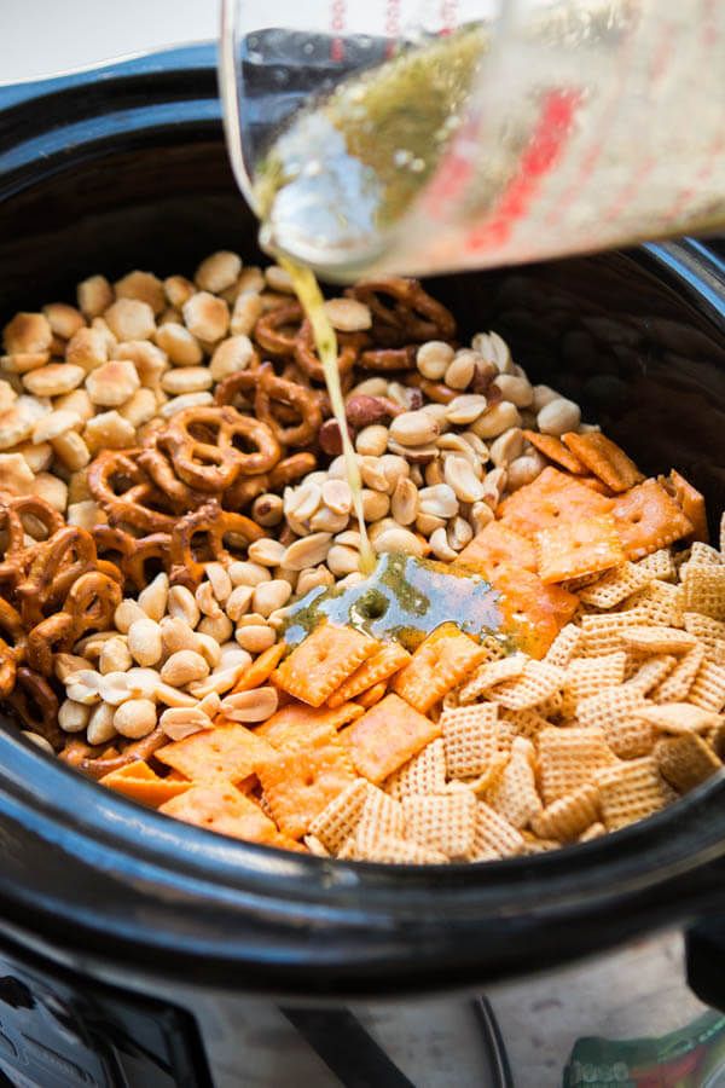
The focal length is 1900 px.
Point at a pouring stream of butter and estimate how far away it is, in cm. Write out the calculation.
Position in the image: (335, 389)
Opposite edges: (294, 261), (371, 573)
Span in the image = sqrt((371 - 294)**2 + (573 - 261)**2) = 321 px
Physical span ~ 6.9 cm
Depth = focal length * physical span / span in the image = 1900 * 6.9 / 321 = 40.8 cm
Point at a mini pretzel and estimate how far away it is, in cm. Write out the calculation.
Position in the image: (219, 446)
Opposite edges: (164, 443), (280, 451)
Span in the image = sqrt((280 - 164)**2 + (451 - 443)**2) = 116 px
Physical span ~ 3.0 cm
Depth = focal length * physical span / span in the image = 1900 * 3.0 / 116 = 49.1 cm
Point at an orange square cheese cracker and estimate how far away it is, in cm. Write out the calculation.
Position in the image: (224, 812)
Opposite edges: (167, 802), (280, 835)
Span in the image = sqrt((280 - 167)**2 + (835 - 802)**2) = 118 px
Physical span ~ 2.6 cm
Depth = focal length * physical span / span in the image = 1900 * 2.6 / 118 = 41.9 cm
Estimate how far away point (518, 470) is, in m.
0.508
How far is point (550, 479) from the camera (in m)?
0.503
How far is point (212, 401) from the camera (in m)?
0.520
